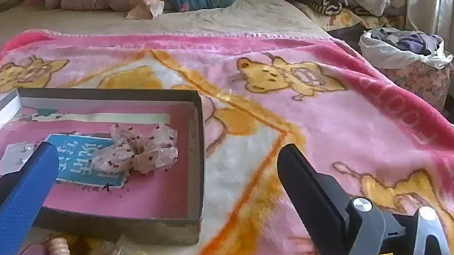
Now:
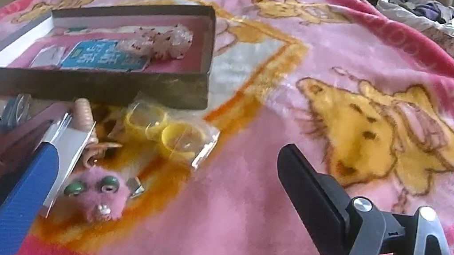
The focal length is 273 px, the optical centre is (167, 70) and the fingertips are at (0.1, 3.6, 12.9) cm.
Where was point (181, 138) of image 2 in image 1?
out of view
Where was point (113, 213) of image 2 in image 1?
out of view
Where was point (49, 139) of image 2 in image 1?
out of view
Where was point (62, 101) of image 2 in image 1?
[38, 240]
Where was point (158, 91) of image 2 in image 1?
[144, 236]
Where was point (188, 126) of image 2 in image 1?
out of view
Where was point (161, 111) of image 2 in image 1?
out of view
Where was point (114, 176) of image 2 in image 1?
out of view
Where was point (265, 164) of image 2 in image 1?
out of view
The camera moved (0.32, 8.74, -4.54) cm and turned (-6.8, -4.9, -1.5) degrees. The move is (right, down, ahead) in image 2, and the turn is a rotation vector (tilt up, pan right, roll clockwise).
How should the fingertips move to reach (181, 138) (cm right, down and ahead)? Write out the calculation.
Match in image 1: out of view, so can't triangulate
Depth by eye ≈ 20.5 cm
Right of the camera = (x − centre x) × depth ÷ focal length = (181 − 167) × 20.5 ÷ 273 = 1.1 cm
Down from the camera = (y − centre y) × depth ÷ focal length = (138 − 70) × 20.5 ÷ 273 = 5.1 cm
Offset = (right, down, depth) − fingertips = (1.1, 5.1, 20.5) − (0.1, 3.6, 12.9) = (1.0, 1.5, 7.6) cm
Would the fingertips close on that exact spot? no
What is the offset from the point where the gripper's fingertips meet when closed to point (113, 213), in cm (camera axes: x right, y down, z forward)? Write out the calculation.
Match in image 1: out of view, so can't triangulate
Depth by eye ≈ 15.5 cm
Right of the camera ≈ -3.4 cm
Down from the camera ≈ 9.1 cm
Offset = (right, down, depth) − fingertips = (-3.4, 9.1, 15.5) − (0.1, 3.6, 12.9) = (-3.5, 5.5, 2.6) cm
Would the fingertips close on that exact spot? no
